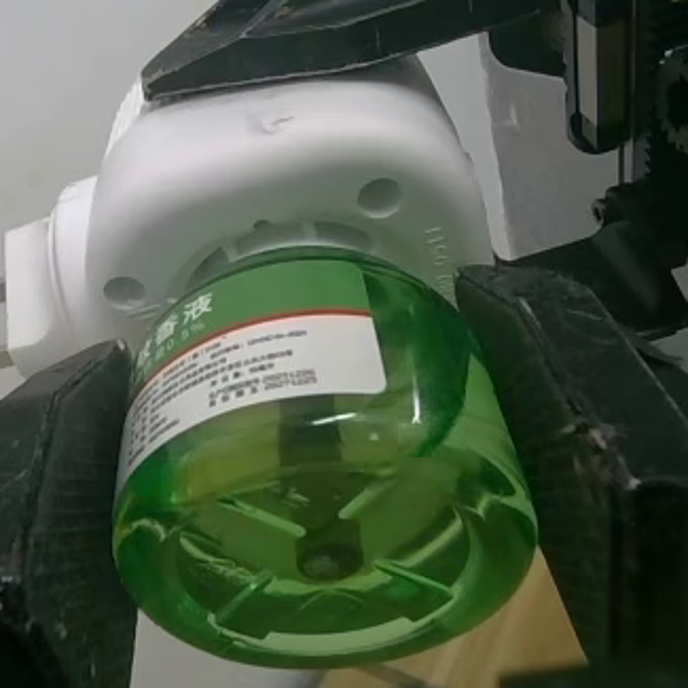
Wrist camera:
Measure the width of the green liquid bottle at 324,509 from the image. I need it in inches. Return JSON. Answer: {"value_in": 1.5}
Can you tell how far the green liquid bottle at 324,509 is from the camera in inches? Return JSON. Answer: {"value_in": 3.0}
